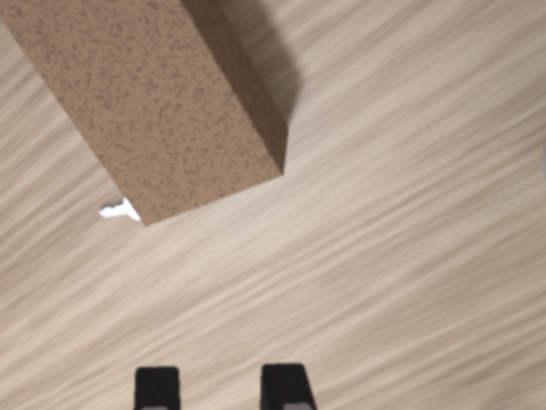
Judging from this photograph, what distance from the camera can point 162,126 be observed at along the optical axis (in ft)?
1.349

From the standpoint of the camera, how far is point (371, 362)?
0.581m

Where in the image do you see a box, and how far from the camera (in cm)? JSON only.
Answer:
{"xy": [142, 57], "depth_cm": 38.8}

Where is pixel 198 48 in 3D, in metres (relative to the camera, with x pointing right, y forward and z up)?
(-0.039, 0.383, 0.081)

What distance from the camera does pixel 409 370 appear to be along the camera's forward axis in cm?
58.2

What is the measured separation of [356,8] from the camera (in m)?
0.422

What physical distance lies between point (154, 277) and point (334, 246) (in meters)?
0.134

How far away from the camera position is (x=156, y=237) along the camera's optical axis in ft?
1.737

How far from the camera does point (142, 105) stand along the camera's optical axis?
0.404m

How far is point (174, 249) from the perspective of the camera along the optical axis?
1.753ft

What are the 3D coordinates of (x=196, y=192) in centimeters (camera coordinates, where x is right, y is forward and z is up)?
(-4.5, 43.5, 0.8)

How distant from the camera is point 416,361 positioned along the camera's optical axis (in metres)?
0.576
